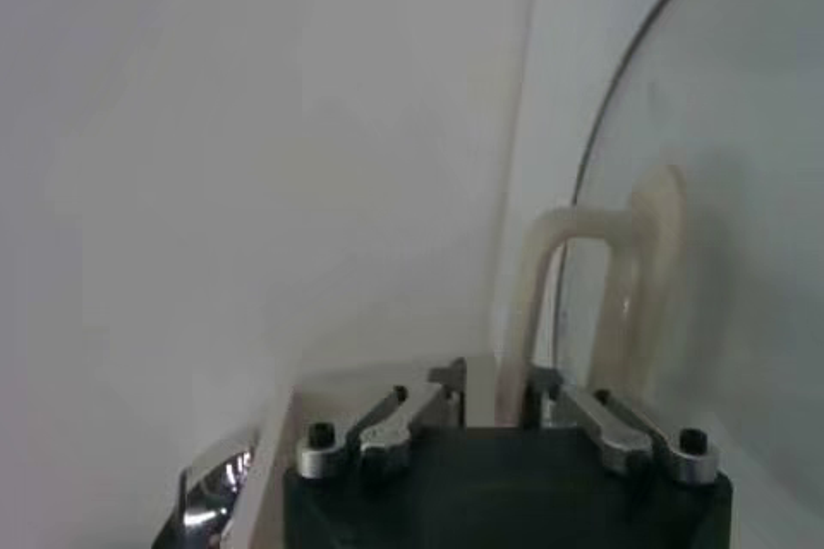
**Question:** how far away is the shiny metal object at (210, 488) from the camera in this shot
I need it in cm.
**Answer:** 51.7

